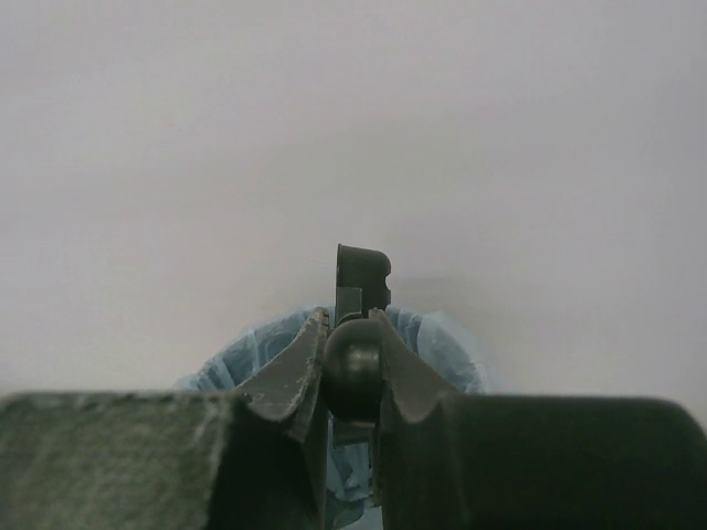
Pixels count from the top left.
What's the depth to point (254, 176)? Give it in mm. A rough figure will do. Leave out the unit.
422
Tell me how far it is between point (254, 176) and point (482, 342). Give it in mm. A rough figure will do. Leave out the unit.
296
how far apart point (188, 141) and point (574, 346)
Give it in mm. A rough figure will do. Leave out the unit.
441
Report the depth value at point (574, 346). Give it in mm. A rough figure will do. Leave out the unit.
440
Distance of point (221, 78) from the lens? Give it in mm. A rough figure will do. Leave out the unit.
380
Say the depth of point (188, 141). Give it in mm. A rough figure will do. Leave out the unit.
420
